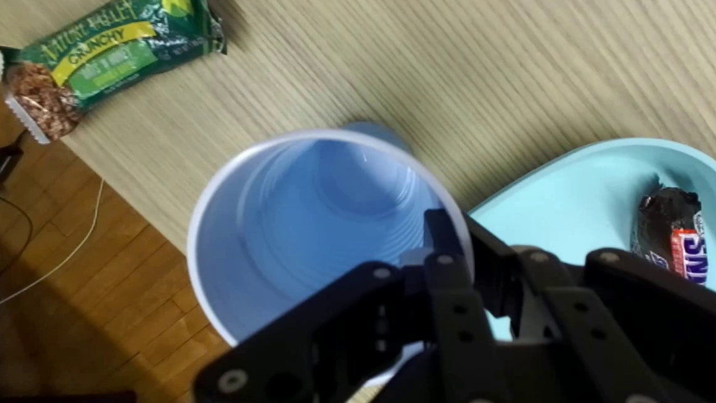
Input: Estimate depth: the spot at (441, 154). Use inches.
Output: Looks like 10.3 in.
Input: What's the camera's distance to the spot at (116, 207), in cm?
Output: The camera is 110.4 cm from the spot at (116, 207).
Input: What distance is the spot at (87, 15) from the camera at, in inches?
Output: It's 9.3 in away.
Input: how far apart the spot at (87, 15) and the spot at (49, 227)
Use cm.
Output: It comes to 111.7 cm.
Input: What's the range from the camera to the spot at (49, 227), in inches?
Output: Close to 45.3 in.
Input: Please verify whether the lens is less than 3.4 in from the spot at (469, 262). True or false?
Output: false
